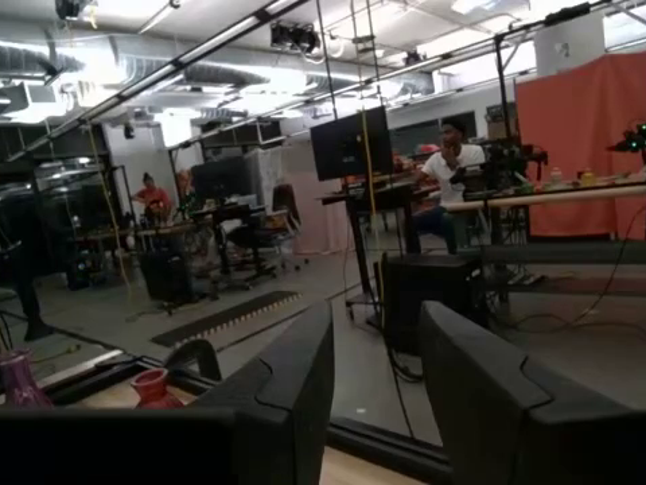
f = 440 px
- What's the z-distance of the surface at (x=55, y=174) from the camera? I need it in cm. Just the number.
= 508.6
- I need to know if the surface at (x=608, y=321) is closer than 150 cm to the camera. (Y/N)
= N.
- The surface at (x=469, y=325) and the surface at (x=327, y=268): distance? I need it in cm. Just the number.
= 490.4
